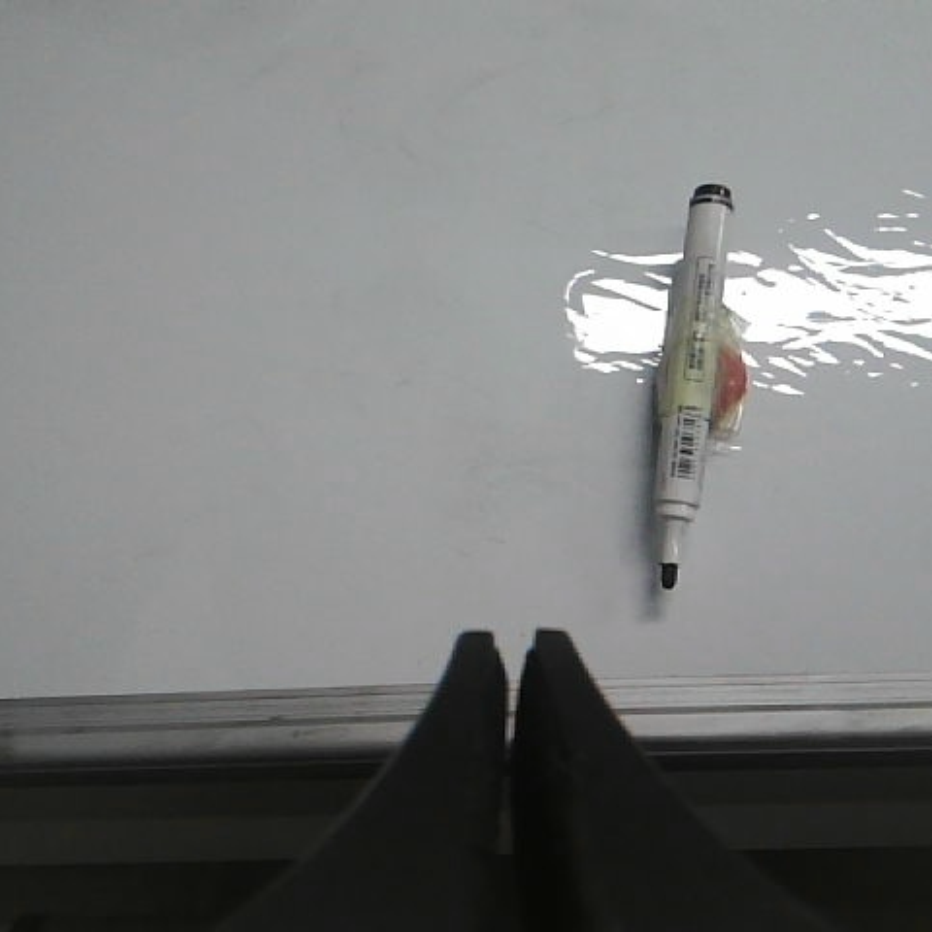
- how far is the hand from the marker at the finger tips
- I estimate 0.20 meters.
